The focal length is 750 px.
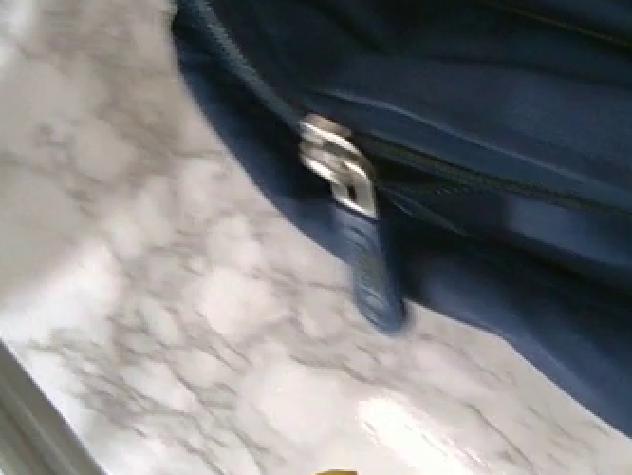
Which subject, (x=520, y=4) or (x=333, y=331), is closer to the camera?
(x=520, y=4)

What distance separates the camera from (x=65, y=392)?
0.998 ft

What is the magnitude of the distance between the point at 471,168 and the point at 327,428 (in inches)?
5.17

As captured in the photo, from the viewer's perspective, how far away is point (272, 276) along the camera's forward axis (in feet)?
0.81

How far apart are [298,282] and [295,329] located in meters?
0.01

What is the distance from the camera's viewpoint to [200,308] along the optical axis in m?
0.27

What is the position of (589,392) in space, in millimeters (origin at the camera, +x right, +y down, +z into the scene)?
(47, 27, 125)

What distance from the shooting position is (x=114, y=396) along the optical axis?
287 millimetres

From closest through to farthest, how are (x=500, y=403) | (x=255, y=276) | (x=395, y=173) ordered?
(x=395, y=173) < (x=500, y=403) < (x=255, y=276)

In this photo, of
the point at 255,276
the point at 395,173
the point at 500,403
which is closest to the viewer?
the point at 395,173

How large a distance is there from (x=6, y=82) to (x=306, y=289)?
0.20 m

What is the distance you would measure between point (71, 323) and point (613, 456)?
0.704ft

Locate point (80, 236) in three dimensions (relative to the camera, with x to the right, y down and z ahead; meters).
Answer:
(-0.092, 0.000, 0.310)

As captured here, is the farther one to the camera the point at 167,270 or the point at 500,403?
the point at 167,270

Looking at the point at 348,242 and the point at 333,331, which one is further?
the point at 333,331

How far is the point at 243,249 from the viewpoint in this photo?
0.26m

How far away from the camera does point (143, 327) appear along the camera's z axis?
28.1 centimetres

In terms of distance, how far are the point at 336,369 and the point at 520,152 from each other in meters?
0.13

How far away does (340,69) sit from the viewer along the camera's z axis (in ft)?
0.44

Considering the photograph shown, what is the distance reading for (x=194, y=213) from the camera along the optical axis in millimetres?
273

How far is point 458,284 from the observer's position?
0.13m

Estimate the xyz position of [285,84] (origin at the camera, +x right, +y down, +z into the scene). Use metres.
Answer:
(-0.005, -0.028, 0.137)
